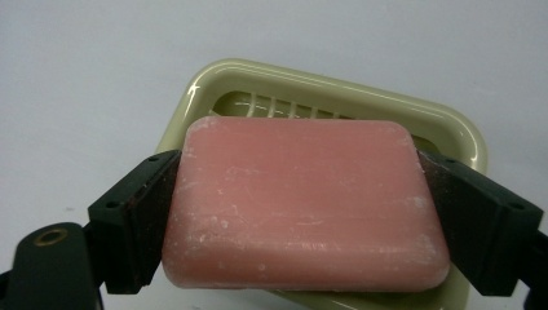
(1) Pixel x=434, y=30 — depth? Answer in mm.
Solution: Roughly 155 millimeters from the viewpoint.
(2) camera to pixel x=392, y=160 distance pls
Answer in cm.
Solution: Around 8.1 centimeters.
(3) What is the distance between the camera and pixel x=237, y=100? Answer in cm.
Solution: Looks like 13.7 centimeters.
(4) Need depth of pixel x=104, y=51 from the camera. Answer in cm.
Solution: 18.3 centimeters or so.
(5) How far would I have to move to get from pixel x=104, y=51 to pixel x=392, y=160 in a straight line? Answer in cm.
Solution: Somewhere around 19.1 centimeters.
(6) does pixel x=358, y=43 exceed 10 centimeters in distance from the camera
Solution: yep
